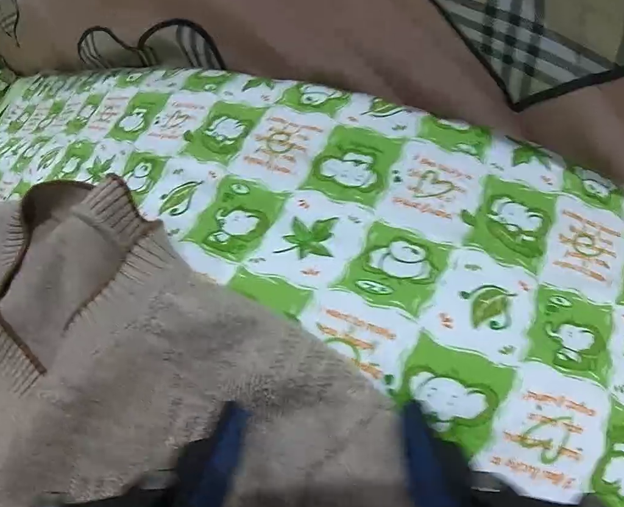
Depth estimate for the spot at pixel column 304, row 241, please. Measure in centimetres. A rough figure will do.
16 centimetres
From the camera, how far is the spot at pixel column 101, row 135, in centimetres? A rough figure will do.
24 centimetres
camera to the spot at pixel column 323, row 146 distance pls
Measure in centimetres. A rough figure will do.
19 centimetres
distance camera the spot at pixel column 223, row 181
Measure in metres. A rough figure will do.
0.19 metres
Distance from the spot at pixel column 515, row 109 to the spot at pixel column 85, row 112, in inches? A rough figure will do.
12 inches
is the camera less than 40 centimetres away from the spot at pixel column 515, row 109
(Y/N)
Y
